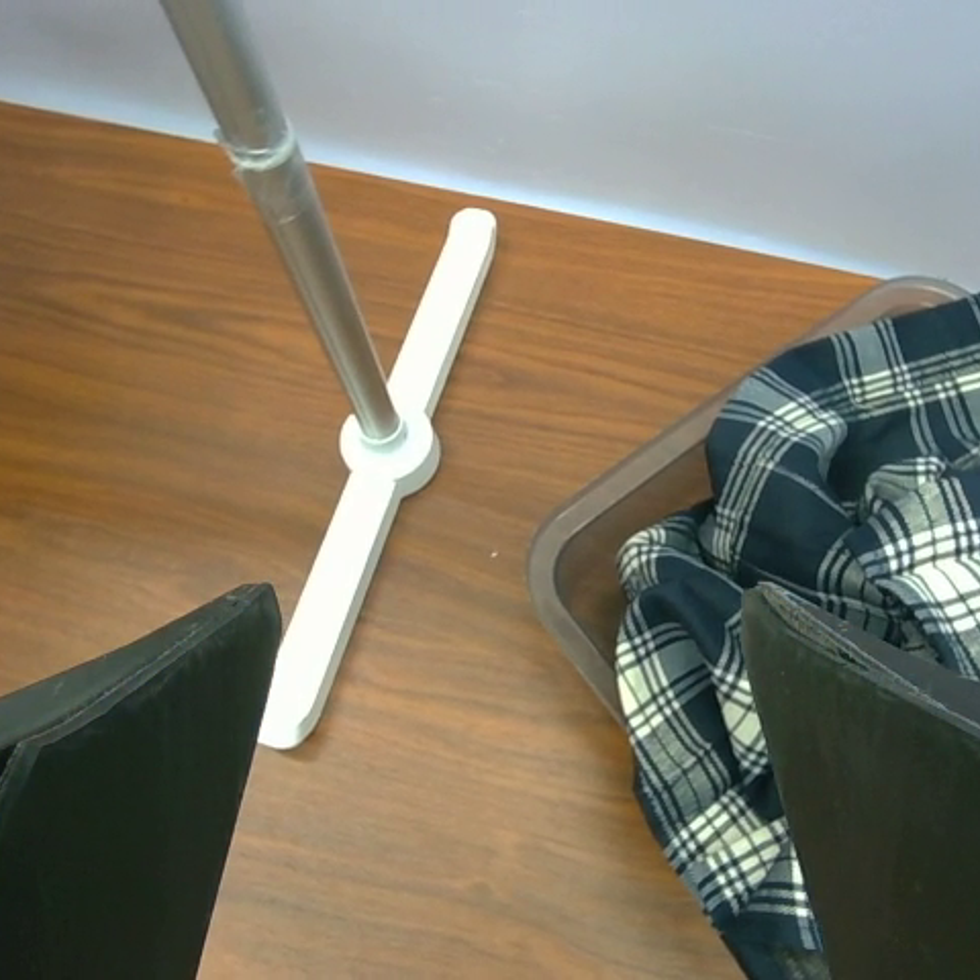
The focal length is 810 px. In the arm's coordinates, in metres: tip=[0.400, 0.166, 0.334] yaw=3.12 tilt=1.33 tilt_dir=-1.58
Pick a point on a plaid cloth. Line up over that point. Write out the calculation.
Plaid cloth: at (960, 560)
Spot straight below the gripper: (527, 793)
Offset right in the picture ≈ 0.154 m
Offset up in the picture ≈ 0.055 m
Picture right, in the arm's axes = (cos(yaw), sin(yaw)) = (cos(3.12), sin(3.12)) = (-1.000, 0.022)
Picture up, in the arm's axes = (-sin(yaw), cos(yaw)) = (-0.022, -1.000)
Move = offset right × picture right + offset up × picture up = 0.154 × (-1.000, 0.022) + 0.055 × (-0.022, -1.000) = (-0.155, -0.052) m
Goal = tip + move = (0.400, 0.166) + (-0.155, -0.052) = (0.245, 0.114) m
Distance to move = √((-0.155)² + (-0.052)²) = 0.163 m
Lined up before moving (within 0.02 m)? 0.163 ≥ 0.02, so no
